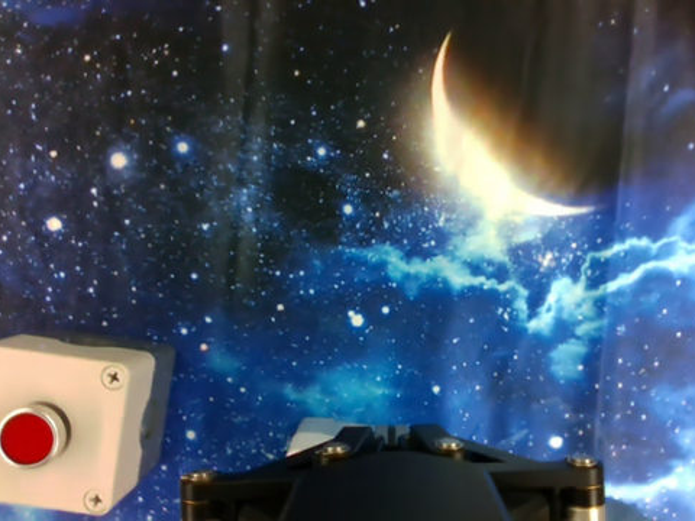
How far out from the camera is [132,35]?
40.4 centimetres

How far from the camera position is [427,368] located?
40.0 cm

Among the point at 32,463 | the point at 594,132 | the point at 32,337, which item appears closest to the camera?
the point at 32,463

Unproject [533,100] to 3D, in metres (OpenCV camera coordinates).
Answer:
(0.115, -0.099, 0.399)

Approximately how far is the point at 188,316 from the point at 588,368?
24.8 centimetres

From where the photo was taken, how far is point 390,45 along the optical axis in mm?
401

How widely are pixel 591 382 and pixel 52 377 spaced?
30.2 cm

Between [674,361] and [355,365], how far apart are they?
0.654 feet

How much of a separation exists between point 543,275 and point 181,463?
0.249 meters

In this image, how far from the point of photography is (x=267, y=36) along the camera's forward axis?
1.321ft

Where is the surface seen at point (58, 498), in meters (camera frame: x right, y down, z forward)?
(-0.137, 0.113, 0.322)

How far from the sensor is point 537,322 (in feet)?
1.308

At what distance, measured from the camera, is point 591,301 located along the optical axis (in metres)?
0.398

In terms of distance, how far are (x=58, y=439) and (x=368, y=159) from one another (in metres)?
0.223

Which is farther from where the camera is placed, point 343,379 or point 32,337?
point 343,379

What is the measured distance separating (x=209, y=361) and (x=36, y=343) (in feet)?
0.315

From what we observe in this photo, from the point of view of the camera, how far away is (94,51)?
40.5 centimetres

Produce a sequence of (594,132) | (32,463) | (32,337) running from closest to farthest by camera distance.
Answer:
(32,463) < (32,337) < (594,132)

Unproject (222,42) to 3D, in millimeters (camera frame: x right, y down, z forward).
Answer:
(-75, -131, 403)

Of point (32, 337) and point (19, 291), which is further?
point (19, 291)

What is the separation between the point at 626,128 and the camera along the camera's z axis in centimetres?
39.8

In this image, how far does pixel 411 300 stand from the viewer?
401 millimetres
